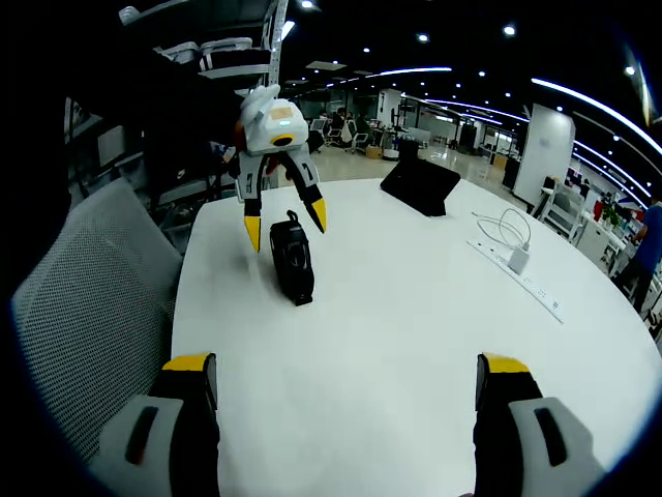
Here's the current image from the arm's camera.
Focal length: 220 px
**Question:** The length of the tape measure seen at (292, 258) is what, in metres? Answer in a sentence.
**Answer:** From one end to the other, the tape measure seen at (292, 258) is roughly 0.111 metres.

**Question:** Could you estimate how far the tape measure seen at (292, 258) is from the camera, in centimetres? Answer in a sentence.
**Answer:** Along the camera's viewing axis, the tape measure seen at (292, 258) is 26.5 centimetres out.

